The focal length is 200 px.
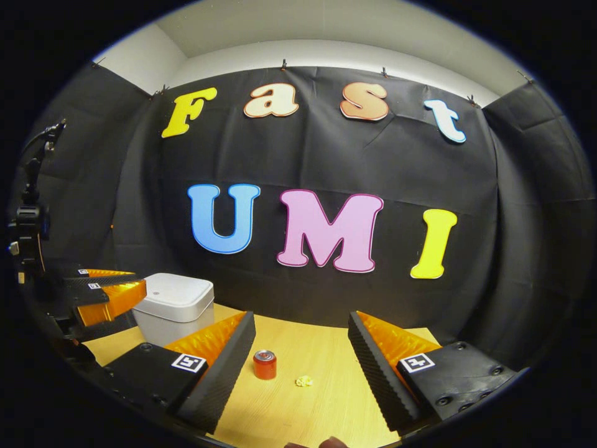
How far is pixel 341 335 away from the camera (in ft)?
2.244

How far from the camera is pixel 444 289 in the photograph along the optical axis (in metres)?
0.607

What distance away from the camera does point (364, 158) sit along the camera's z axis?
641mm

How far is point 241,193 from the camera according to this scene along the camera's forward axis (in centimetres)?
71.6

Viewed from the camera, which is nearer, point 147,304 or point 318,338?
point 147,304

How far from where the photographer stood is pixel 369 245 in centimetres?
64.6

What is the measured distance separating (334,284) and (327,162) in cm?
49.8

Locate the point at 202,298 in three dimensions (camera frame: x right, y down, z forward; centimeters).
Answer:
(-22.9, 20.1, 40.3)

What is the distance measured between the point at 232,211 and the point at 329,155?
0.427 meters

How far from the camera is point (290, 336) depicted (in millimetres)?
668

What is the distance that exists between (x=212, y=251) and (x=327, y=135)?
2.255ft

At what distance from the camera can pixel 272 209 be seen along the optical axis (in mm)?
703

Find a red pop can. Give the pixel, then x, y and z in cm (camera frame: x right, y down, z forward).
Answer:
[264, 364], at (-8.6, 40.2, 37.6)

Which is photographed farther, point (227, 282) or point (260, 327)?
point (227, 282)

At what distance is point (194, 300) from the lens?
376 mm

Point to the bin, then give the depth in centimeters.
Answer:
(175, 306), 32.9 centimeters

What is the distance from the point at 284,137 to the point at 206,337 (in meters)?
0.745

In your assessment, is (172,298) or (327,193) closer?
(172,298)

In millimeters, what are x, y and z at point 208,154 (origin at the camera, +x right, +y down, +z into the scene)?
(-382, -340, 734)

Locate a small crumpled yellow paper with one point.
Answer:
(303, 381)
